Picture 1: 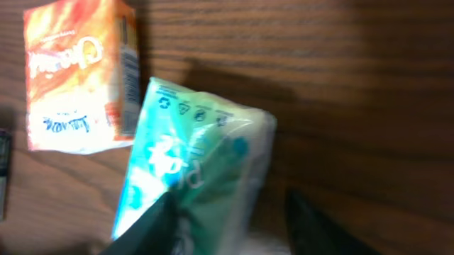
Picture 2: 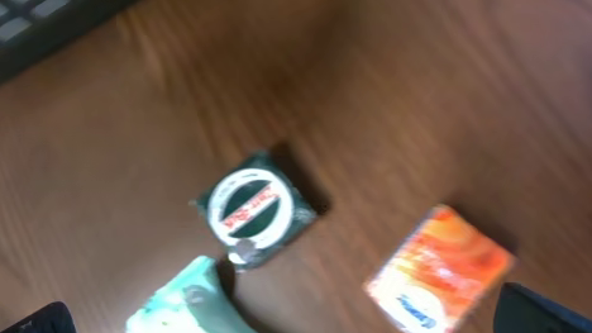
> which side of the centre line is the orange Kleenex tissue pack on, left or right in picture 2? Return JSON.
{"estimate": "right"}
